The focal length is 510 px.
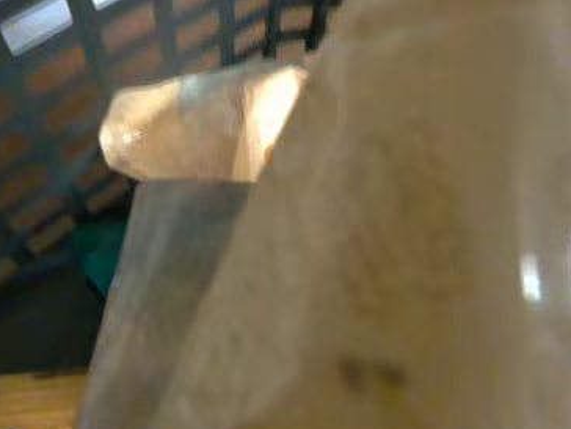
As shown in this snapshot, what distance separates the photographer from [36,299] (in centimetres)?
26.2

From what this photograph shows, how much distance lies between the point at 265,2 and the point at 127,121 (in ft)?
0.313

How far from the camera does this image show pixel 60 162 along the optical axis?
0.749 ft

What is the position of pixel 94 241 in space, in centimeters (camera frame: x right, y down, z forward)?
(-10.7, 1.5, 27.9)

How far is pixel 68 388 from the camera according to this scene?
0.198 meters

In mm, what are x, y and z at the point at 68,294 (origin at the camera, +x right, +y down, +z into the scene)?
(-117, 43, 268)

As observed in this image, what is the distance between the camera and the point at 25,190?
0.736 ft

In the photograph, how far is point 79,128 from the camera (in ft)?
0.732

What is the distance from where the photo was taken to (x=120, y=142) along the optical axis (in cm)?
23.4

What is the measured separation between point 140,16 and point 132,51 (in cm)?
1.6

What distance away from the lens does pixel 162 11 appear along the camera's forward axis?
0.213 m

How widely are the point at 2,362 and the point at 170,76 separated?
0.542 feet

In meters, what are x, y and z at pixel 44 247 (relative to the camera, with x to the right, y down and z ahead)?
(-0.128, 0.018, 0.261)

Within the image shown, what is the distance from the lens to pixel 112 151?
23.7 centimetres

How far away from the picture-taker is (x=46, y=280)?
26.8cm
